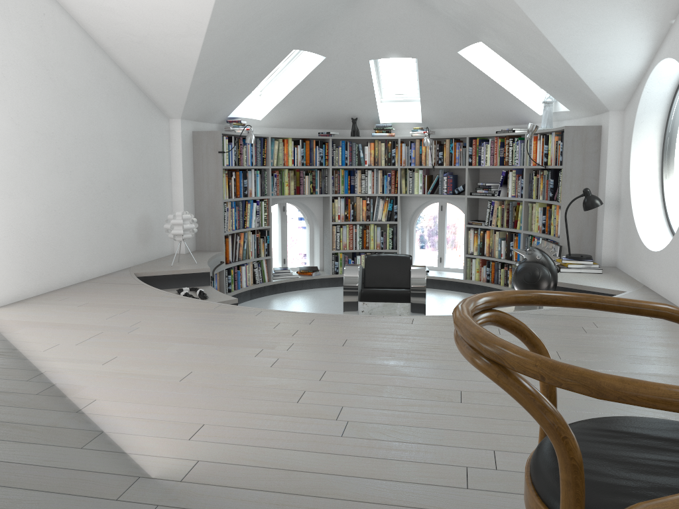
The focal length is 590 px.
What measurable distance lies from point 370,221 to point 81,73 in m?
4.27

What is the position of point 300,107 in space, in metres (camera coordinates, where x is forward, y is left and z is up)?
(7.59, 0.51, 1.68)

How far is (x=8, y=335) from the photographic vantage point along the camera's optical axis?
3381 millimetres

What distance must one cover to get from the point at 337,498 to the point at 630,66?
447cm

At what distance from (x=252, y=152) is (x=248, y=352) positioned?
14.9 ft

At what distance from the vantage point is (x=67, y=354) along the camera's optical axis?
3023 mm

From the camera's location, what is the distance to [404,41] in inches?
264

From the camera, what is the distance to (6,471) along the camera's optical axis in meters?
1.87

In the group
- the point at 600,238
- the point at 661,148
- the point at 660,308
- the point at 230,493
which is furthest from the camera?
the point at 600,238

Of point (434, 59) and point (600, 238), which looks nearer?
point (600, 238)

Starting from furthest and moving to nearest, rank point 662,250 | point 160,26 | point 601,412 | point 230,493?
1. point 160,26
2. point 662,250
3. point 601,412
4. point 230,493

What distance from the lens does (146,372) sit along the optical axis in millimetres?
2767

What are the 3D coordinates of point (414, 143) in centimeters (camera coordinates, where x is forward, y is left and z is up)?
(790, -100, 126)

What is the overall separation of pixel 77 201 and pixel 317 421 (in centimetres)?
350

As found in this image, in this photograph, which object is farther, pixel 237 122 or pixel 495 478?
pixel 237 122

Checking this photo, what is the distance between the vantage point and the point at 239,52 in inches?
221

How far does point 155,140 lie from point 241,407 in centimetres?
437

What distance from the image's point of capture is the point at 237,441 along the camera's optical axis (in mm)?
2066

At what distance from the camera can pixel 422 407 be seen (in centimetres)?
236

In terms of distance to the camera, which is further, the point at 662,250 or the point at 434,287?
the point at 434,287

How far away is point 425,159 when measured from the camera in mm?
7888

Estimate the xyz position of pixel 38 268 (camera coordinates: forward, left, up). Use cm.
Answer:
(444, 227, -24)

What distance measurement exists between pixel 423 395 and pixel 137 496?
1.21 m
